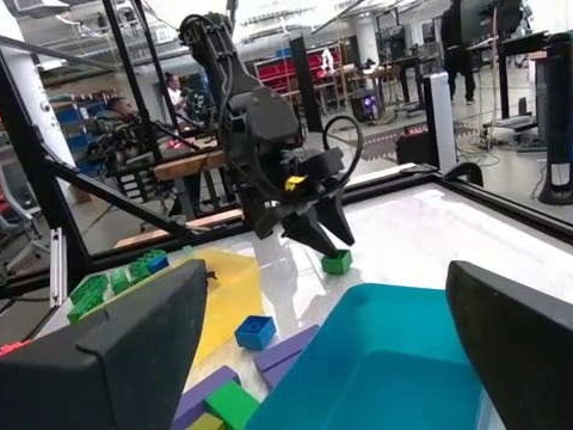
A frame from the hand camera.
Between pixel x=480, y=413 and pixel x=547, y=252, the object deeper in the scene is pixel x=547, y=252.
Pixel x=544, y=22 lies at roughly 3.823 m from the camera.
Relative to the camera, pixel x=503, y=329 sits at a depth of 0.083 m.
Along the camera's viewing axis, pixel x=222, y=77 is 0.585 m out.
